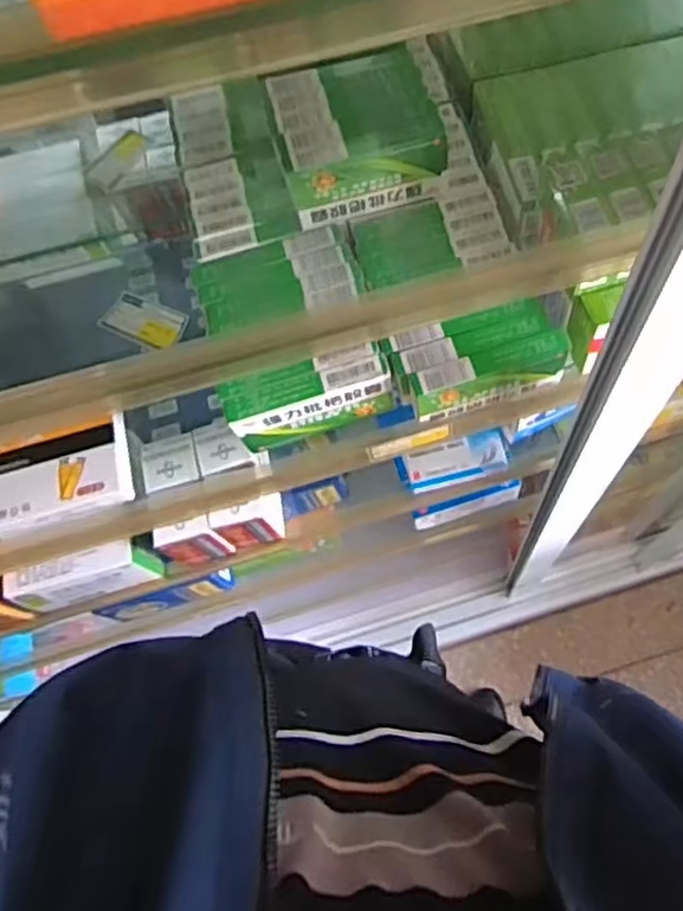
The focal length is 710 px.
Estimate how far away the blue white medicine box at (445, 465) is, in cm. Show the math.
Edges: (401, 479), (507, 446)
Real size ≈ 12.0 cm
Size in the image = sqrt((507 - 401)^2 + (479 - 446)^2) = 111 px
Distance from the camera = focal length * real size / size in the image = 710 * 12.0 / 111 = 76.8 cm
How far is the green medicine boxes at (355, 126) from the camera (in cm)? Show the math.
Edges: (278, 141), (445, 101)
Real size ≈ 13.8 cm
Size in the image = sqrt((445 - 278)^2 + (141 - 101)^2) = 172 px
Distance from the camera = focal length * real size / size in the image = 710 * 13.8 / 172 = 57.0 cm
